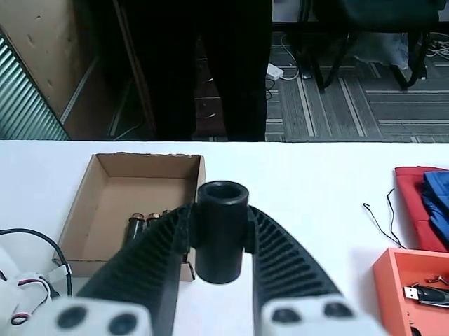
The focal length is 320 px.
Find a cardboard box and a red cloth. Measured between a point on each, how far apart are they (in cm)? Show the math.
Cardboard box: pixel (122, 185), depth ≈ 45.6 cm
Red cloth: pixel (410, 176), depth ≈ 44.5 cm
Gap in the image plane ≈ 40.8 cm
Depth gap = 45.6 − 44.5 = 1.1 cm
Total distance = √(gap in the image plane² + depth gap²) = √(40.8² + 1.1²) = 40.8 cm
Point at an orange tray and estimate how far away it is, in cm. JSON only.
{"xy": [412, 269], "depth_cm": 36.0}
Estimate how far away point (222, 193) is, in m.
0.15
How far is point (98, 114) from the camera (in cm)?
151.4
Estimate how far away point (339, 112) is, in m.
1.49
